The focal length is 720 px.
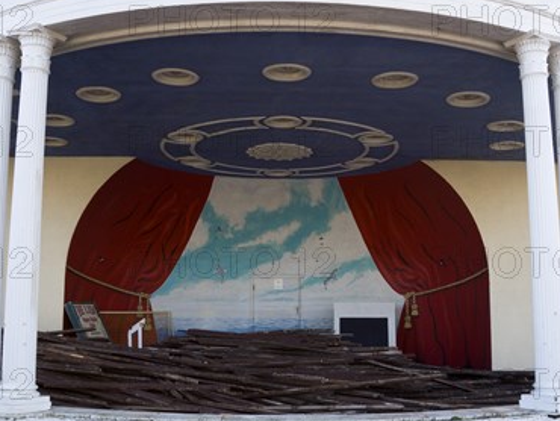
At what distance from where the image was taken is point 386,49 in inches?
327

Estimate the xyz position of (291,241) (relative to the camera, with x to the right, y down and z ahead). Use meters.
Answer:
(0.24, 0.66, 15.25)

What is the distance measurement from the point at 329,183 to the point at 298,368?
695 cm

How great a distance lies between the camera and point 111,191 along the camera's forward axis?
14.1 m

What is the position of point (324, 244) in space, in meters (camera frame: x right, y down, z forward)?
(0.94, 0.72, 15.18)

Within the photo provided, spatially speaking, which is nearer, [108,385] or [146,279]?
[108,385]

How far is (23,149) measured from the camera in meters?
7.21

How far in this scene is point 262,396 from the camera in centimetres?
785

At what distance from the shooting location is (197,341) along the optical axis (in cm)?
1088

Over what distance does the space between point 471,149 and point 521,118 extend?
207 cm

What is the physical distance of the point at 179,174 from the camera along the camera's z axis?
15.0 m

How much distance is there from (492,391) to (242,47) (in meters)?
5.47

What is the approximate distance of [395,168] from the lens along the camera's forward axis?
14.9m

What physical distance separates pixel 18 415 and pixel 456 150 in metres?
9.28

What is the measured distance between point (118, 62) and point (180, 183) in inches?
253

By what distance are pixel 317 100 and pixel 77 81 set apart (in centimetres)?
334

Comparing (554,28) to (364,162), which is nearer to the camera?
(554,28)

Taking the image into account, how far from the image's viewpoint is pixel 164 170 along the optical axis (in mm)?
14786

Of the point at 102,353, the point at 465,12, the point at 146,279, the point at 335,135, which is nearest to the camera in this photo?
the point at 465,12

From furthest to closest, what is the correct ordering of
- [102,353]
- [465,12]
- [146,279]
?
[146,279] > [102,353] > [465,12]

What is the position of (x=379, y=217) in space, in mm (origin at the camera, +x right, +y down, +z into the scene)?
(2069, 144, 15079)

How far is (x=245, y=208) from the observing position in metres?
15.3

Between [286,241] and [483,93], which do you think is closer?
[483,93]
